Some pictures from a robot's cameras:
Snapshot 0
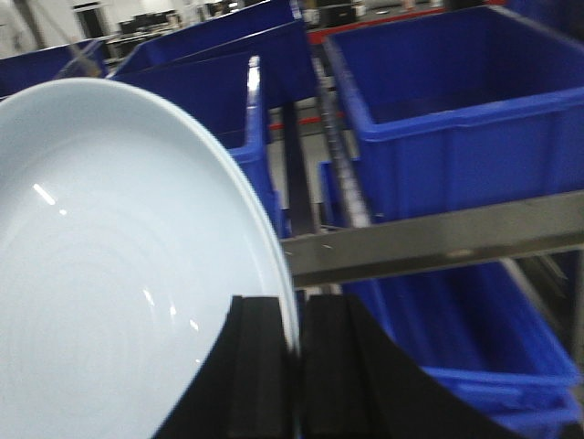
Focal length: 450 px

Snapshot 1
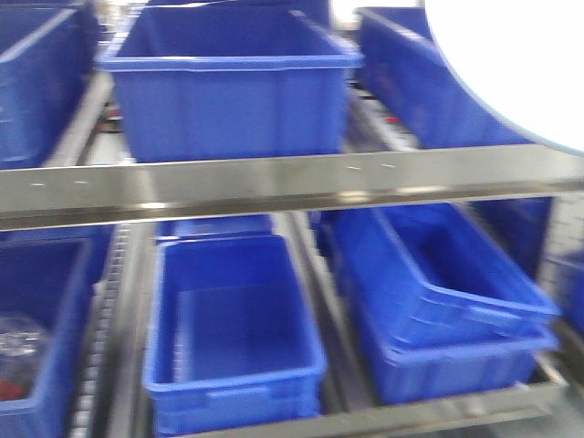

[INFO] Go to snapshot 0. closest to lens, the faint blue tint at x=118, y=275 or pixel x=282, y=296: Pixel x=282, y=296
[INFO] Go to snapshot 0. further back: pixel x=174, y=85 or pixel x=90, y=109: Pixel x=174, y=85
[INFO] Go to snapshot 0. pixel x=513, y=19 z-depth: 0.920 metres
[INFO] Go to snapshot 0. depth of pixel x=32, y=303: 0.165 metres
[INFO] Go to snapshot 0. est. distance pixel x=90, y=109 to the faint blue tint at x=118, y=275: 0.057 metres
